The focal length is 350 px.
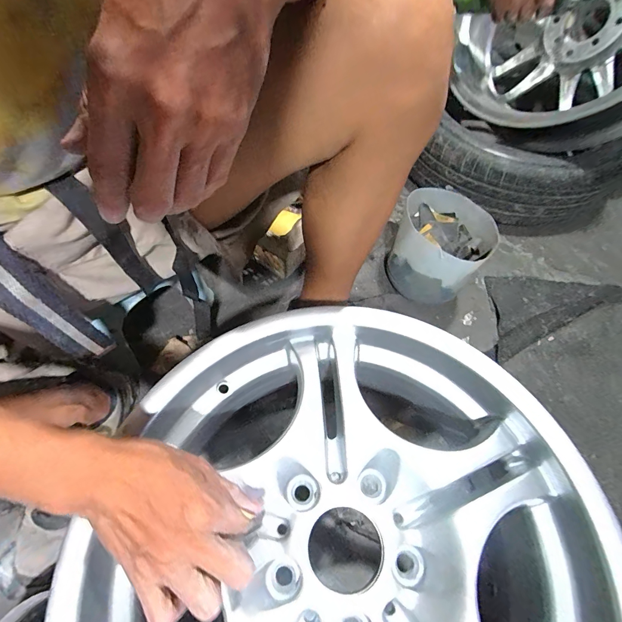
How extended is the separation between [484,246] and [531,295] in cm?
19.4

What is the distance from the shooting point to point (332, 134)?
29.1cm

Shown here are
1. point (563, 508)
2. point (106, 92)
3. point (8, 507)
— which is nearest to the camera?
point (106, 92)

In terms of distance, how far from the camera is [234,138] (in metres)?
0.192

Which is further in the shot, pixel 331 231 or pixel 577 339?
pixel 577 339

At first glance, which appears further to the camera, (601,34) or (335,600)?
(601,34)

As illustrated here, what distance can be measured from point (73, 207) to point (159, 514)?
0.256 meters

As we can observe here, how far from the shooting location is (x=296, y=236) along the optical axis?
586 millimetres

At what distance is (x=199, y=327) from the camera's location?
55.0 centimetres

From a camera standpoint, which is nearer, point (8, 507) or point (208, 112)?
point (208, 112)

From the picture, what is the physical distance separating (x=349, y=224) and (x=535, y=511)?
347 mm

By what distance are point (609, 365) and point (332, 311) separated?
0.568 meters

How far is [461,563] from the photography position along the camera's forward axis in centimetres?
29.9

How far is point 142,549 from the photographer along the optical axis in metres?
0.247

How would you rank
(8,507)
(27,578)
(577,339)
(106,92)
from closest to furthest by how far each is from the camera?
(106,92)
(27,578)
(8,507)
(577,339)

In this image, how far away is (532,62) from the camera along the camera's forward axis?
890 millimetres

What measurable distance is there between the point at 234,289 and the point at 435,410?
43.1 cm

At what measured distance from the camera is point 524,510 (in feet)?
1.171

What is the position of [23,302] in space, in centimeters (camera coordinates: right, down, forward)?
(-25.4, -0.8, 30.8)

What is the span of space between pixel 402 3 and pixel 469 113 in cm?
68.2

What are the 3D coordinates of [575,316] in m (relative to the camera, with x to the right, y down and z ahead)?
(0.518, 0.011, 0.684)

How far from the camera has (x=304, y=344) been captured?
41.3cm

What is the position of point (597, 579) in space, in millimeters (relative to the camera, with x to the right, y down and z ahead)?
(243, 228, 297)
